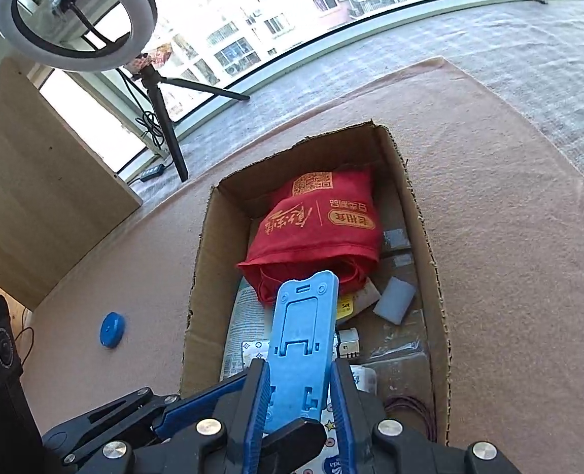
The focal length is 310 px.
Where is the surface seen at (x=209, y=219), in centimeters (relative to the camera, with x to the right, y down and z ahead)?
(-7.4, -1.7, 27.6)

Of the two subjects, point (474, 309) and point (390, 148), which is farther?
point (390, 148)

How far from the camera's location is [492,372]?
6.27 inches

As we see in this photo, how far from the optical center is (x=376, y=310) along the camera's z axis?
0.688 ft

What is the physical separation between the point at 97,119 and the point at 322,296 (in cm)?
63.1

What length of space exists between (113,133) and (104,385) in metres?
0.501

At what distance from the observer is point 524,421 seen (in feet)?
0.428

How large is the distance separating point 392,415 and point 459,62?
17.28 inches

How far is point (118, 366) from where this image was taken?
0.335m

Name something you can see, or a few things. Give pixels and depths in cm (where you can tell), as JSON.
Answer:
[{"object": "pink mat", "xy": [549, 290], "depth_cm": 16.5}, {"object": "ring light", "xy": [75, 9]}, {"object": "wooden board", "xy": [24, 190]}, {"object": "red cloth bag", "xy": [322, 229], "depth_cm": 21.6}, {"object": "open cardboard box", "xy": [200, 261], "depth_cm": 25.1}, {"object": "round blue lid", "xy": [112, 329], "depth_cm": 35.7}]

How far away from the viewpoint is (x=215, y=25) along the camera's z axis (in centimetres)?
47.8

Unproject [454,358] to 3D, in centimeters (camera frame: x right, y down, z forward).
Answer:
(11.0, 7.8, 17.7)

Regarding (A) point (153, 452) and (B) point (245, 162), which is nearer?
(A) point (153, 452)

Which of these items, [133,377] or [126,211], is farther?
[126,211]

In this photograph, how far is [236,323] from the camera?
0.238 m

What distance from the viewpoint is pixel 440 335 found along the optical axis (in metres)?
0.146

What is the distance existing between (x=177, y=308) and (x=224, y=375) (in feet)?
0.470

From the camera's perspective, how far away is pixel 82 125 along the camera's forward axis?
1.702 ft
